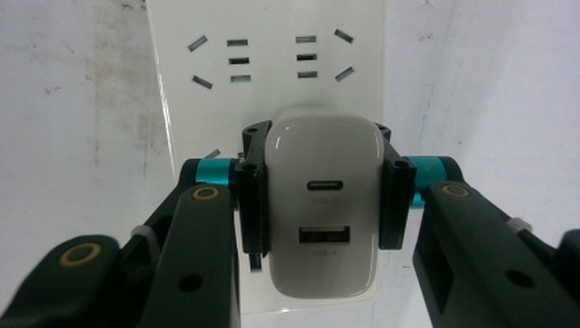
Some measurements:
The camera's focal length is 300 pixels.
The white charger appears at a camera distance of 3 inches.
